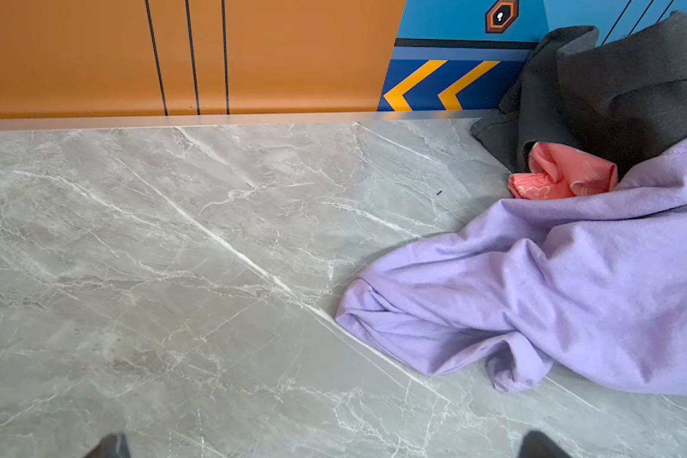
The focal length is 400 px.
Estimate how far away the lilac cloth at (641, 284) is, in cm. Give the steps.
True span ≈ 17.6 cm
Edge pixels: (621, 389), (667, 150)
Apparent span = √((667 - 621)² + (389 - 150)²) = 243 px
Distance from the camera = focal length × true span / apparent span = 400 × 17.6 / 243 = 29.0 cm
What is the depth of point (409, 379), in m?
0.312
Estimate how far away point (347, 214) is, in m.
0.405
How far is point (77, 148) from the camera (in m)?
0.401
